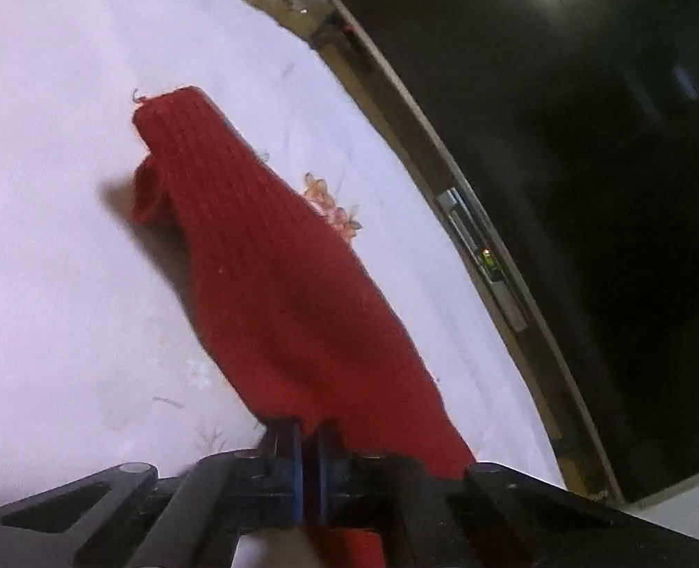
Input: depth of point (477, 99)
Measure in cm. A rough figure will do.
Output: 79 cm
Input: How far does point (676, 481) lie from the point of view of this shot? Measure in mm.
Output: 752 mm
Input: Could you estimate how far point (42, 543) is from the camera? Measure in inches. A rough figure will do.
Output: 2 in
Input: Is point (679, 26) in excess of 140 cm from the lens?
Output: No
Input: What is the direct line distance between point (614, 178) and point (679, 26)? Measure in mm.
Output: 294 mm
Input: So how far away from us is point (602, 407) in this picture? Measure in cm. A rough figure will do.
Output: 80 cm
